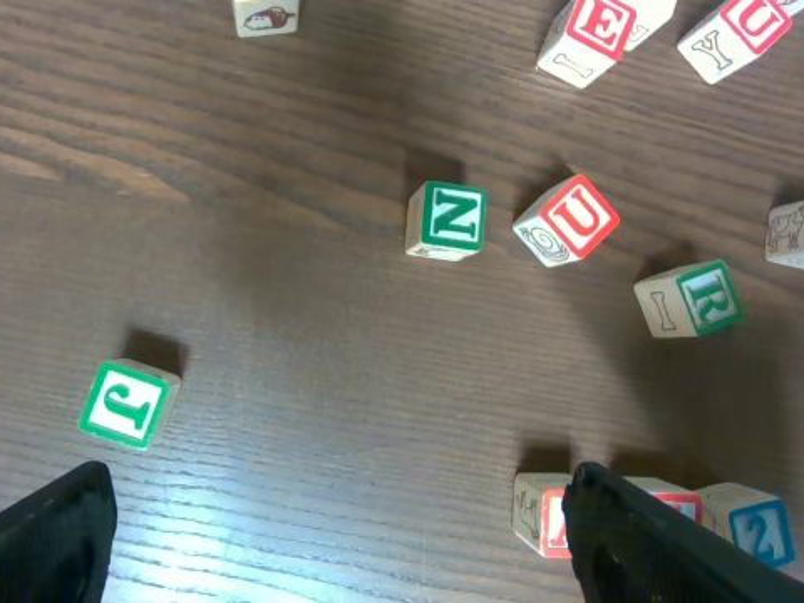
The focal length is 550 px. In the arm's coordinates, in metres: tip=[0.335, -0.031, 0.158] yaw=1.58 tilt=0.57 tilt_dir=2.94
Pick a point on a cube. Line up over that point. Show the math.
Cube: pixel (449, 206)
Going straight down, the gripper lands at: (287, 406)
Error right in the image ~ 0.069 m
Error up in the image ~ 0.091 m
Image right, in the arm's axes = (cos(yaw), sin(yaw)) = (cos(1.58), sin(1.58)) = (-0.009, 1.000)
Image up, in the arm's axes = (-sin(yaw), cos(yaw)) = (-1.000, -0.009)
Move = error right * image right + error up * image up = 0.069 * (-0.009, 1.000) + 0.091 * (-1.000, -0.009) = (-0.092, 0.068) m
New position = tip + move = (0.335, -0.031) + (-0.092, 0.068) = (0.243, 0.037) m
Length of the move = sqrt((-0.092)**2 + 0.068**2) = 0.114 m
Lined up already (within 0.02 m)? 0.114 >= 0.02, so no
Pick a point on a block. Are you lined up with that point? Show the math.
Block: pixel (568, 223)
Going straight down, the gripper lands at: (287, 406)
Error right in the image ~ 0.126 m
Error up in the image ~ 0.086 m
Image right, in the arm's axes = (cos(yaw), sin(yaw)) = (cos(1.58), sin(1.58)) = (-0.009, 1.000)
Image up, in the arm's axes = (-sin(yaw), cos(yaw)) = (-1.000, -0.009)
Move = error right * image right + error up * image up = 0.126 * (-0.009, 1.000) + 0.086 * (-1.000, -0.009) = (-0.087, 0.125) m
New position = tip + move = (0.335, -0.031) + (-0.087, 0.125) = (0.248, 0.094) m
Length of the move = sqrt((-0.087)**2 + 0.125**2) = 0.152 m
Lined up (within 0.02 m)? 0.152 >= 0.02, so no
